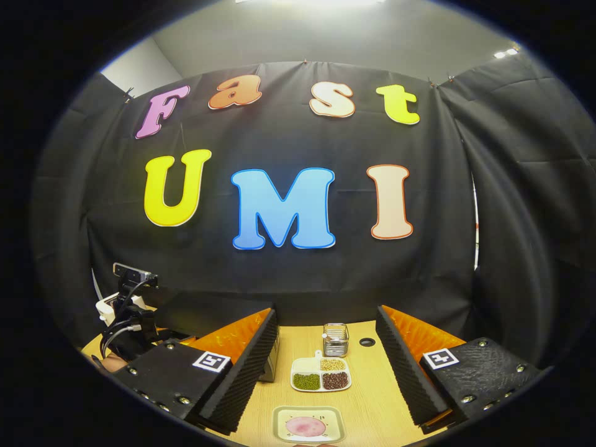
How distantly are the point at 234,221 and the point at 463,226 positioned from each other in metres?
0.91

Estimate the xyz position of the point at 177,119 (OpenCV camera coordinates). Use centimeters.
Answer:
(-53.0, -49.5, 61.8)

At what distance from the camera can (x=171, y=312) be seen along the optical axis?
61.7 cm

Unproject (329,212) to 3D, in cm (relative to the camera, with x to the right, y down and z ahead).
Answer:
(10.5, -4.3, 65.3)

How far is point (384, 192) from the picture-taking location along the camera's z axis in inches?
25.77

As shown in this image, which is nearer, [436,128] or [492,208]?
[492,208]

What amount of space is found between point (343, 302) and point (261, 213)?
45.5cm

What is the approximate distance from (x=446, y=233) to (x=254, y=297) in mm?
794

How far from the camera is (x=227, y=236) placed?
2.130 ft

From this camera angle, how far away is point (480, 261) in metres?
0.58

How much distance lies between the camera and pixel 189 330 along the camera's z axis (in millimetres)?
629

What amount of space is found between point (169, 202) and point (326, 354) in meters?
0.78

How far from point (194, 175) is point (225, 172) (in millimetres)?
124

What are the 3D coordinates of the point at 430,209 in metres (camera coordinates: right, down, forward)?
(0.518, -0.067, 0.658)

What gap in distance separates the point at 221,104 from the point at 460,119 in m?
1.14

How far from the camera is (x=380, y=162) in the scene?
2.163 ft

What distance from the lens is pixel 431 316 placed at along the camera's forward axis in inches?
24.83

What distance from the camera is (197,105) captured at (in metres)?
0.62

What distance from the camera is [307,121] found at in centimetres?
65.9
